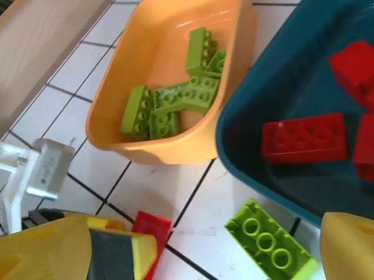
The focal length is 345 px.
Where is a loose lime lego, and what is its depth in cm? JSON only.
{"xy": [273, 245], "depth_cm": 24.1}
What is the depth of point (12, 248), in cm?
7.2
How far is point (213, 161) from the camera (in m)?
0.335
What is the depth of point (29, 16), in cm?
63.4
